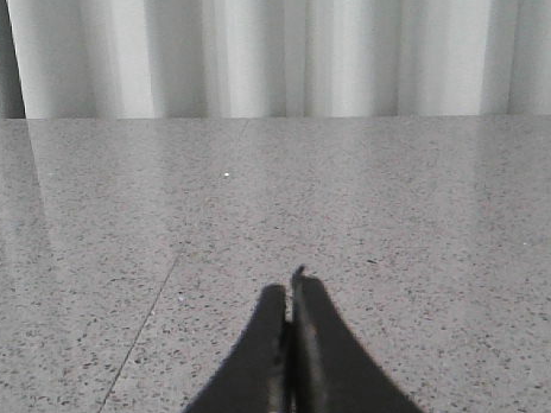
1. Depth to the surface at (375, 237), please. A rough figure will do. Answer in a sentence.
Its depth is about 40cm.
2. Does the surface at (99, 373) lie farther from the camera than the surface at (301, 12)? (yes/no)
no
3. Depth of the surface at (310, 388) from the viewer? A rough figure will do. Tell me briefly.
Roughly 8cm from the viewpoint.
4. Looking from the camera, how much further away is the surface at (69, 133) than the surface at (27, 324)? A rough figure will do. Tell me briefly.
Estimated 34cm.
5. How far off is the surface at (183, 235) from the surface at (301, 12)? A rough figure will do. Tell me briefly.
Looks like 38cm.
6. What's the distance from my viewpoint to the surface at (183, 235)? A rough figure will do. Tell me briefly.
About 41cm from the camera.
